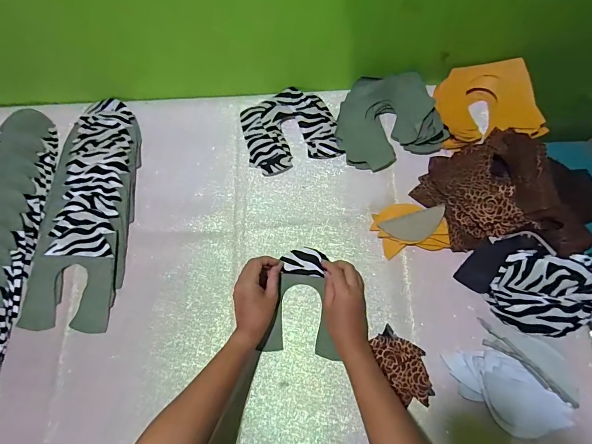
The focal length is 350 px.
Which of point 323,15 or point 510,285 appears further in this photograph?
point 323,15

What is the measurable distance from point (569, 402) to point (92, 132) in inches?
33.67

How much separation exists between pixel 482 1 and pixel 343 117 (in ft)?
0.88

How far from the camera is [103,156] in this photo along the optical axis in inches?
24.87

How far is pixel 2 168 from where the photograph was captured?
633 mm

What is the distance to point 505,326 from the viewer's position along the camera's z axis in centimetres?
48.2

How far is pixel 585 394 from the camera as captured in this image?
1.448ft

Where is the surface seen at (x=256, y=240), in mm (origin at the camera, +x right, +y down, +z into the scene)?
(-64, 30, 574)

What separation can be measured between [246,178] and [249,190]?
0.079 ft

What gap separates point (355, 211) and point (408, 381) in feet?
0.86

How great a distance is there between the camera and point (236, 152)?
62.7 centimetres

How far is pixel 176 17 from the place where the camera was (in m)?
0.56

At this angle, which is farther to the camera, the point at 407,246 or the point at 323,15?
the point at 323,15

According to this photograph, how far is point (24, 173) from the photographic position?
2.031ft

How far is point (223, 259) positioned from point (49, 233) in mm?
300

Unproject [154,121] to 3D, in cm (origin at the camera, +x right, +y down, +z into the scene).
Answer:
(-26.7, -19.1, 66.0)

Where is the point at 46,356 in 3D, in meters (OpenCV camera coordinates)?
(-0.372, 0.200, 0.519)

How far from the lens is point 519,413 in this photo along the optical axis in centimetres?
44.5

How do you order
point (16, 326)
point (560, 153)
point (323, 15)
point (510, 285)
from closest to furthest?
1. point (510, 285)
2. point (16, 326)
3. point (323, 15)
4. point (560, 153)

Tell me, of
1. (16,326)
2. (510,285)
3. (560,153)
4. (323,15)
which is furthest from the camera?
(560,153)

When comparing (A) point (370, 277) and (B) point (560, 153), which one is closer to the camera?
(A) point (370, 277)

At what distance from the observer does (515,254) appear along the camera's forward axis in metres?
0.52

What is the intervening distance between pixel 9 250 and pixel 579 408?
852mm
